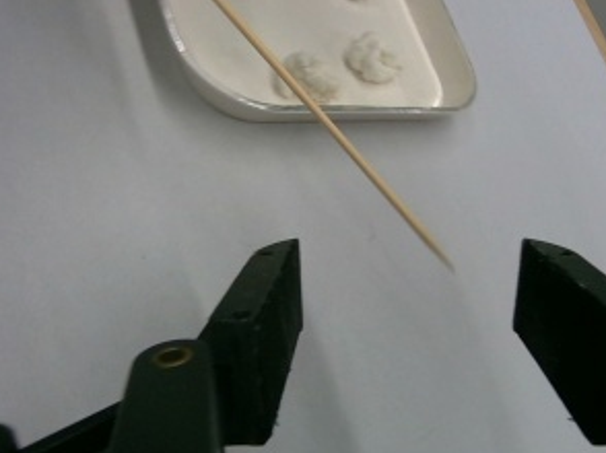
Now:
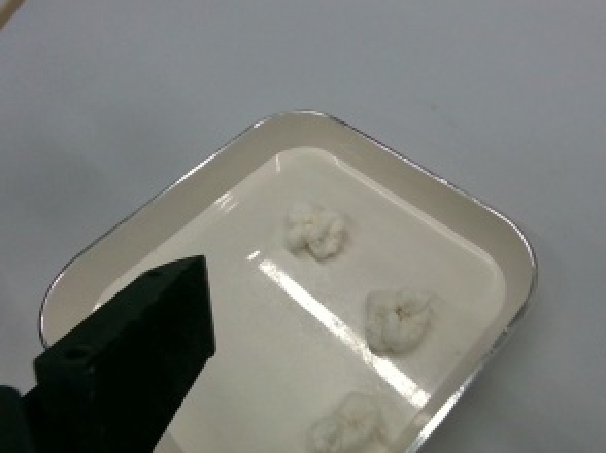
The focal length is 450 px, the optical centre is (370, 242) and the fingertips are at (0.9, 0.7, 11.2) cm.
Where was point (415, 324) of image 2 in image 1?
[385, 71]
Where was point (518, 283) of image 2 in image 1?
[456, 95]
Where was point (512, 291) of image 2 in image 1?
[448, 97]
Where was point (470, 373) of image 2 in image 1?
[416, 109]
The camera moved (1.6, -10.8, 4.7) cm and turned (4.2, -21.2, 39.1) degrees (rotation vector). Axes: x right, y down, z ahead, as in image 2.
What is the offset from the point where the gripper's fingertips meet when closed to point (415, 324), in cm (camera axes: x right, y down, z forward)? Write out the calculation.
Same point in image 1: (385, 71)
Lens distortion: small
With the camera's turn undone = (385, 71) rotated by (-4.2, 21.2, -39.1) degrees = (439, 74)
Shift in y = 74 - 324 = -250 px
Pixels from centre = 74 - 242 = -168 px
Depth = (focal length · move down - pixels from centre · move ahead) / shift = (450 · (-10.8) - (-168) · 4.7) / (-250) = (-4860 - (-789.6)) / (-250) = -4070.4 / (-250) = 16.3 cm
Right of the camera = (x - centre x) · depth / focal length = (415 - 370) · 16.3 / 450 = 1.6 cm
Down from the camera = (y - centre y) · depth / focal length = (324 - 242) · 16.3 / 450 = 3.0 cm
From the fingertips = (right, down, depth) - fingertips = (1.6, 3.0, 16.3) - (0.9, 0.7, 11.2) = (0.7, 2.3, 5.1) cm
Between the fingers? no
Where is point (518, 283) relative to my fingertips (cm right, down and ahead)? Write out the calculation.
Same point in image 1: (456, 95)
Lens distortion: small
With the camera's turn undone = (456, 95) rotated by (-4.2, 21.2, -39.1) degrees = (513, 36)
Shift in y = 36 - 283 = -247 px
Pixels from centre = 36 - 242 = -206 px
Depth = (focal length · move down - pixels from centre · move ahead) / shift = (450 · (-10.8) - (-206) · 4.7) / (-247) = (-4860 - (-968.2)) / (-247) = -3891.8 / (-247) = 15.8 cm
Right of the camera = (x - centre x) · depth / focal length = (518 - 370) · 15.8 / 450 = 5.2 cm
Down from the camera = (y - centre y) · depth / focal length = (283 - 242) · 15.8 / 450 = 1.4 cm
From the fingertips = (right, down, depth) - fingertips = (5.2, 1.4, 15.8) - (0.9, 0.7, 11.2) = (4.3, 0.7, 4.6) cm
Between the fingers? no
